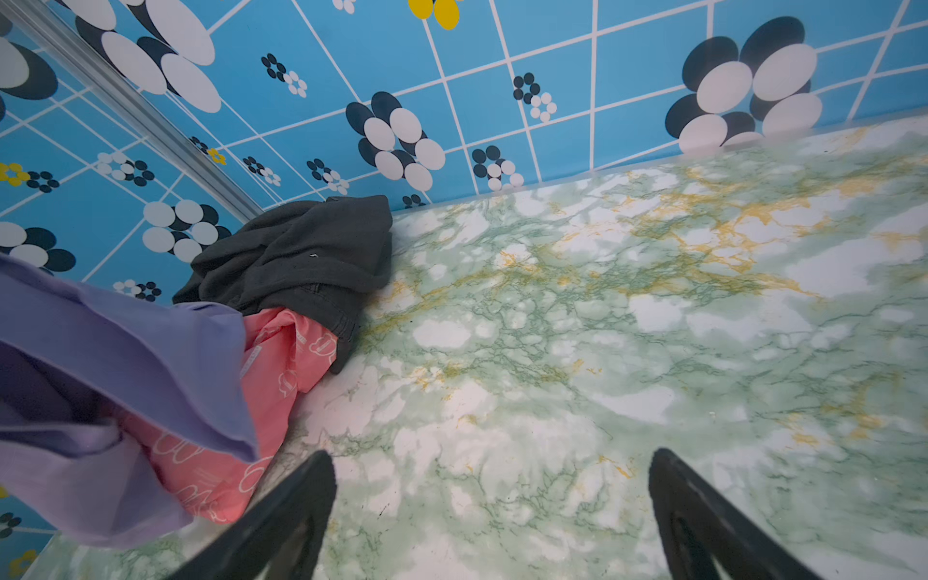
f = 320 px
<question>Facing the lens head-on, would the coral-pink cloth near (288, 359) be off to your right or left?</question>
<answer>right</answer>
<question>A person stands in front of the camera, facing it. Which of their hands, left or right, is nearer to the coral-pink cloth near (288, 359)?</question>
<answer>right</answer>
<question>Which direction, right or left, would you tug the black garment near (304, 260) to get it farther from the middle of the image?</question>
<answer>left</answer>
